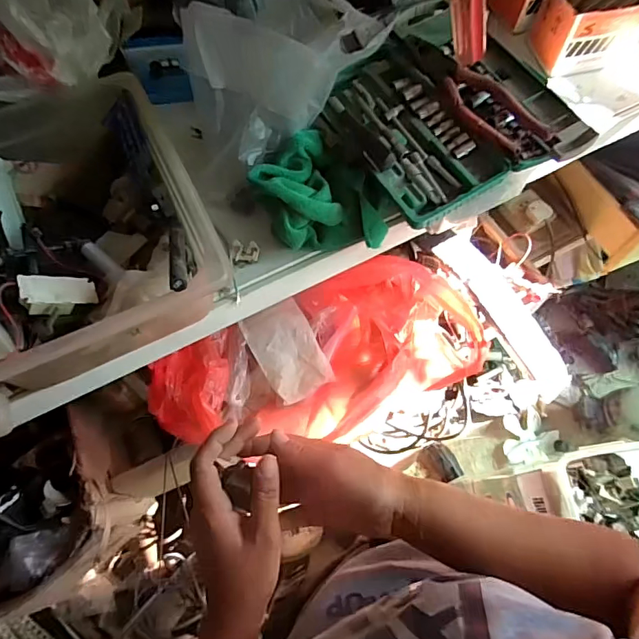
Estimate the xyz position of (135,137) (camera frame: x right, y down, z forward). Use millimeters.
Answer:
(-212, -211, 523)

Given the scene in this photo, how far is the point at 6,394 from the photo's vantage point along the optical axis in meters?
0.444

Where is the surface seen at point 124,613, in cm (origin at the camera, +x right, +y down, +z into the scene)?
(-51.3, 77.3, 118.7)

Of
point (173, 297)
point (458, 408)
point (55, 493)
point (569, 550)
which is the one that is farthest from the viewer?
point (458, 408)

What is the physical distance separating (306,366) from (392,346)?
12.9 cm

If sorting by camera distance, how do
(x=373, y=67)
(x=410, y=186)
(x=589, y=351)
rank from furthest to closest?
(x=589, y=351) > (x=373, y=67) > (x=410, y=186)

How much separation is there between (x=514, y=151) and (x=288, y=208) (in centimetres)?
23.7

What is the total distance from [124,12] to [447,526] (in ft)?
2.169

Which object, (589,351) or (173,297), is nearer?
(173,297)

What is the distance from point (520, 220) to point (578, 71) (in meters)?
0.380

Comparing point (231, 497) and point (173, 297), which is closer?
point (231, 497)

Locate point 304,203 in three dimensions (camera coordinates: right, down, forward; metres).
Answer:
(-0.016, -0.121, 0.472)

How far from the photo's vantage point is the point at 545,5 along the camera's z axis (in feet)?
2.004

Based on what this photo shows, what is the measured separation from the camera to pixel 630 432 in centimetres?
129.0

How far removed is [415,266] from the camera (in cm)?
67.6

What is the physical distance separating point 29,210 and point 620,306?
158.3 cm

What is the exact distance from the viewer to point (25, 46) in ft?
1.524

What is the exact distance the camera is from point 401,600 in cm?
29.5

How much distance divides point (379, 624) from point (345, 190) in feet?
1.349

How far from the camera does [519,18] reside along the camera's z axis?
2.149 ft

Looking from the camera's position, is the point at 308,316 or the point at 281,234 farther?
the point at 308,316

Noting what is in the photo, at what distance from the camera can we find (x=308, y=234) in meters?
0.510

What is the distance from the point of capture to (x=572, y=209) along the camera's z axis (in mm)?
1008
